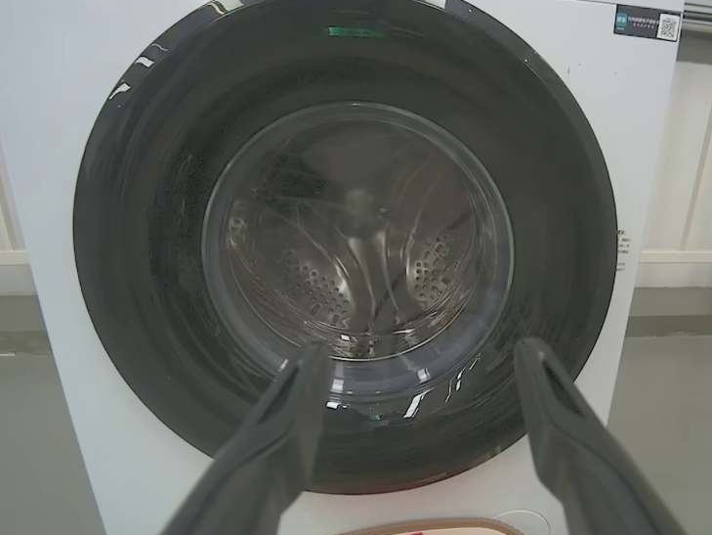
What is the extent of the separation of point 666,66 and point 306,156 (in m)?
0.340

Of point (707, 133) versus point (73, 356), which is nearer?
point (73, 356)

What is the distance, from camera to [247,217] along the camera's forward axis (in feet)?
1.575

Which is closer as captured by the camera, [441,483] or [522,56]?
[522,56]

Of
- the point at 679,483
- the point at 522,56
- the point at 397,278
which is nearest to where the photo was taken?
the point at 522,56

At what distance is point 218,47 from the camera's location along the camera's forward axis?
15.43 inches

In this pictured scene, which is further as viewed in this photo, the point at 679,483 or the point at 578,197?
the point at 679,483

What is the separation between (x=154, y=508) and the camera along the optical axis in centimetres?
55.2

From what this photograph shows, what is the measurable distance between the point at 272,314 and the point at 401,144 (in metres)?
0.217

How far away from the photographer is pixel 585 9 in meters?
0.395

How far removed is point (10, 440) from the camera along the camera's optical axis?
2.598 feet

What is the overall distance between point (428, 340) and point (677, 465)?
71.4 centimetres

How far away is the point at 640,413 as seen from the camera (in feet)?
3.205

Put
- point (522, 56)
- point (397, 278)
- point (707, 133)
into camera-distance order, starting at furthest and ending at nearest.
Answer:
point (707, 133) > point (397, 278) > point (522, 56)

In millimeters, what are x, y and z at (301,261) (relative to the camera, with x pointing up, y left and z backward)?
(5, 53, -504)

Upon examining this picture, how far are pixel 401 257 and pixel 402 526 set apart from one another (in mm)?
326

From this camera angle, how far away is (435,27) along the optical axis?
1.240ft

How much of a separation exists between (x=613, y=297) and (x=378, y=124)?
300 mm

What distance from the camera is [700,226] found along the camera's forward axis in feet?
4.368

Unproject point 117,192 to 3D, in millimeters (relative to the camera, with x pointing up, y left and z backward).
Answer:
(61, 193, -430)

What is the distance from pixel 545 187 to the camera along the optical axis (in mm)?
442

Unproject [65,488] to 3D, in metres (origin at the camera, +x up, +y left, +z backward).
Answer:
(-0.314, 0.409, -0.712)

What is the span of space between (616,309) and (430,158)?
25.6cm
